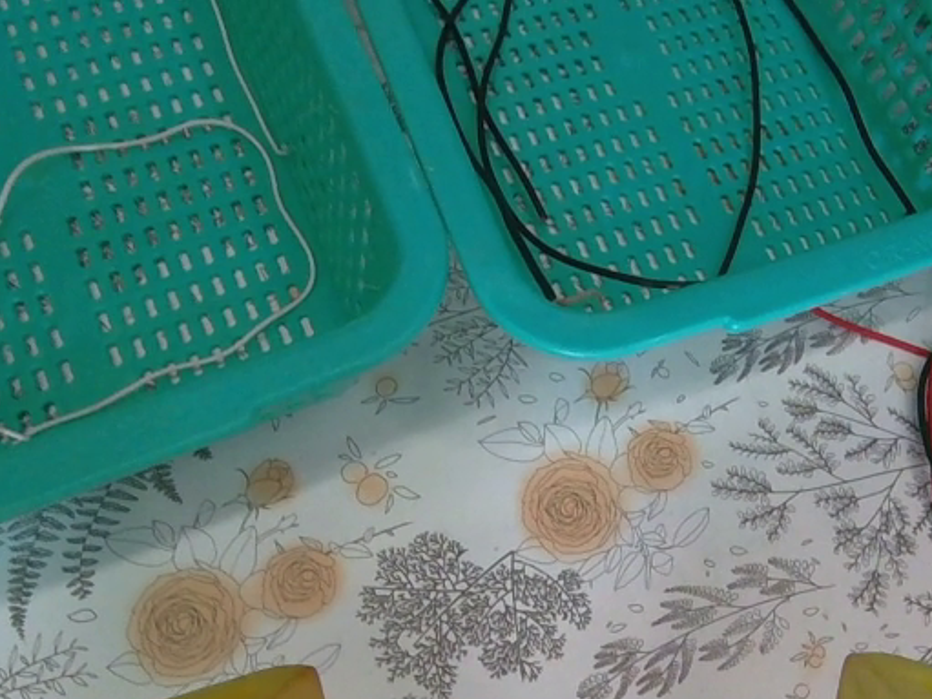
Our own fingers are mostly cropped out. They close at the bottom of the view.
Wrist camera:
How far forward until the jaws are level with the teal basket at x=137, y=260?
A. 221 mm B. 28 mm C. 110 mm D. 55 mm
A. 221 mm
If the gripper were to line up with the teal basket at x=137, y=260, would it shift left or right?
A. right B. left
B. left
